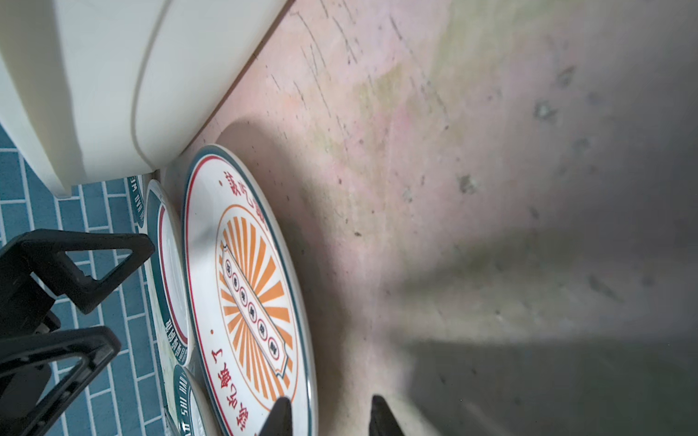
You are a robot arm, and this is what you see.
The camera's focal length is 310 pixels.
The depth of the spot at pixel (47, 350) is 4.5 in.
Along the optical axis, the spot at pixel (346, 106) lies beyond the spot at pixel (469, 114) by 1.2 in.
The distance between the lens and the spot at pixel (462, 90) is 3.0 in.
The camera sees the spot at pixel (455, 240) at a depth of 3.2 in.
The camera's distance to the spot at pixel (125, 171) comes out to 8.8 in.
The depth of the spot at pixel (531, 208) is 2.7 in.
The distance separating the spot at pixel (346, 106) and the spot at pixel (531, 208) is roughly 2.5 in.
